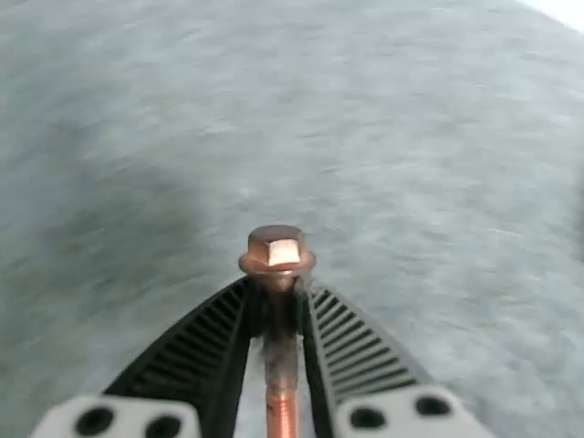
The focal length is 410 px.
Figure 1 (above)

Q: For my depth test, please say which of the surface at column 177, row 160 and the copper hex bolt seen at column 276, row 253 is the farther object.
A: The surface at column 177, row 160.
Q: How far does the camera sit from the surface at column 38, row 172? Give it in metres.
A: 0.222 m.
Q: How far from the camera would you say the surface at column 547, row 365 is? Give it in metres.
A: 0.221 m.
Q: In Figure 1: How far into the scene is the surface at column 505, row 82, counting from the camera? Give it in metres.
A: 0.310 m.
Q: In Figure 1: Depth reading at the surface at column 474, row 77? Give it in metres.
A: 0.307 m.
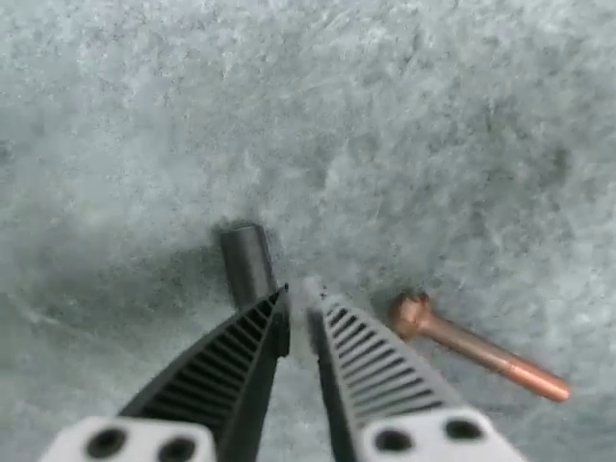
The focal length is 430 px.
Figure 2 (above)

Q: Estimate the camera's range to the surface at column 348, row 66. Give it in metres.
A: 0.186 m.
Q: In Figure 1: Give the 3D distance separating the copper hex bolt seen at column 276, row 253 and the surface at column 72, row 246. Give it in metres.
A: 0.139 m.
